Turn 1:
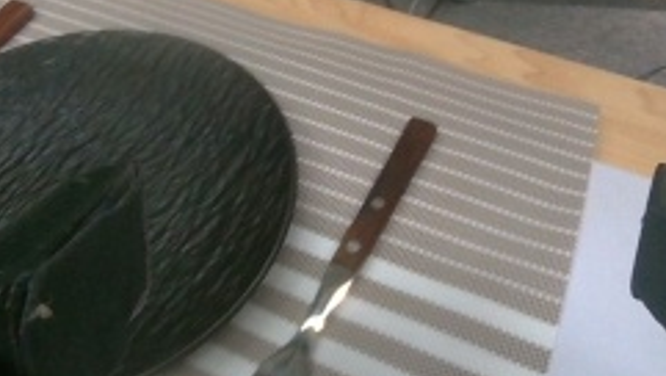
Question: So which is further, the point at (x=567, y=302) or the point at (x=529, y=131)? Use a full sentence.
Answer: Of the point at (x=567, y=302) and the point at (x=529, y=131), the more distant from the viewpoint is the point at (x=529, y=131).

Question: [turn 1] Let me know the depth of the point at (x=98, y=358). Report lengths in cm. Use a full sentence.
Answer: The camera is separated from the point at (x=98, y=358) by 7.8 cm.

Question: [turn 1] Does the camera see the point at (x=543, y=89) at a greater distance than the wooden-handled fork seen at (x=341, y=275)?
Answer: yes

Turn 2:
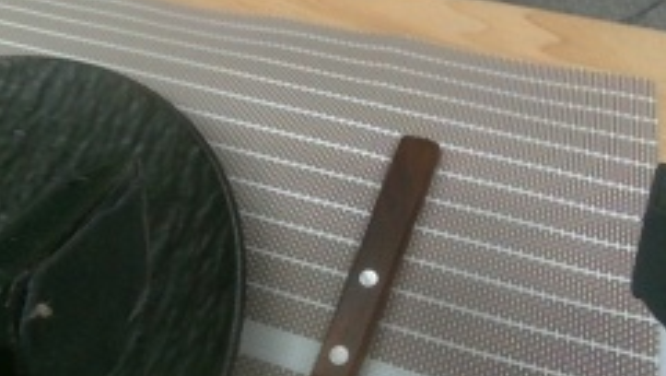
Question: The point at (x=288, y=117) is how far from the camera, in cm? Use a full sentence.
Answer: The range from the camera to the point at (x=288, y=117) is 25.0 cm.

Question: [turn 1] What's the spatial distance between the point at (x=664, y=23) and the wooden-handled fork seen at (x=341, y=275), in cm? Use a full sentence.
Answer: The actual distance between the point at (x=664, y=23) and the wooden-handled fork seen at (x=341, y=275) is close to 138.5 cm.

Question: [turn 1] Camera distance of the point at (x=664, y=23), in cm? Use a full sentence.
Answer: The point at (x=664, y=23) is at a depth of 135.6 cm.

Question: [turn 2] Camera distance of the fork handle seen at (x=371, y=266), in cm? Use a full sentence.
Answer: The fork handle seen at (x=371, y=266) lies at roughly 20.2 cm from the camera.

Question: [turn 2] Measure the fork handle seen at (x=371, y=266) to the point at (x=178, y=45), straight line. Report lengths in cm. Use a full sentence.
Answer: Measured in 3D, the distance from the fork handle seen at (x=371, y=266) to the point at (x=178, y=45) is 14.8 cm.

